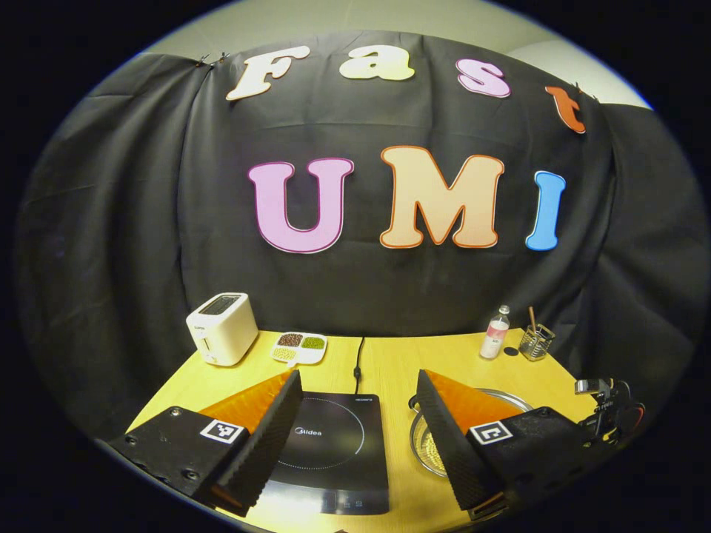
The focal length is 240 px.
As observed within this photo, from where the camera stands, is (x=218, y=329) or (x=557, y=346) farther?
(x=557, y=346)

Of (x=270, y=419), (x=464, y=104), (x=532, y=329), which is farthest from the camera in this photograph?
(x=532, y=329)

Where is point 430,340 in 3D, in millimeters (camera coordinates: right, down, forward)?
(231, 257, 670)

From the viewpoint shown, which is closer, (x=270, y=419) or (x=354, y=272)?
(x=270, y=419)

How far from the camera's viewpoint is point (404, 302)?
0.64 m

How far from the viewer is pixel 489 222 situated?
21.55 inches

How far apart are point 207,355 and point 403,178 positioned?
2.287ft

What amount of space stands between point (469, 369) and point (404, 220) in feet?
1.56

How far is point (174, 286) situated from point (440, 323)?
0.86 m

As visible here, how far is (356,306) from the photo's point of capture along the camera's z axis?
647 millimetres

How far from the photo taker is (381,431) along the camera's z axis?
31.2 cm

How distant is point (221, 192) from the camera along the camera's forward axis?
1.867 ft

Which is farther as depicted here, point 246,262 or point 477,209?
point 246,262

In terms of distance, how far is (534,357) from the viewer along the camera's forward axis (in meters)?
0.49

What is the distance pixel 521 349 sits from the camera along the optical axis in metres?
0.55

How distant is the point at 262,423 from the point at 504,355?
716mm

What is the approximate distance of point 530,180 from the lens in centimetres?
52.0

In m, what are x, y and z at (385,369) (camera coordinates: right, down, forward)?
(0.075, 0.296, 0.547)

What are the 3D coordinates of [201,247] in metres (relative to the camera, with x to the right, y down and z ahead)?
(-0.466, -0.068, 0.607)

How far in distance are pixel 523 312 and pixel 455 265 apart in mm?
329

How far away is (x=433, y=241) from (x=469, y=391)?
0.51 meters

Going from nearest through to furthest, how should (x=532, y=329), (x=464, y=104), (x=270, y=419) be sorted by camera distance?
(x=270, y=419)
(x=464, y=104)
(x=532, y=329)

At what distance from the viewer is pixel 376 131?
0.49 m
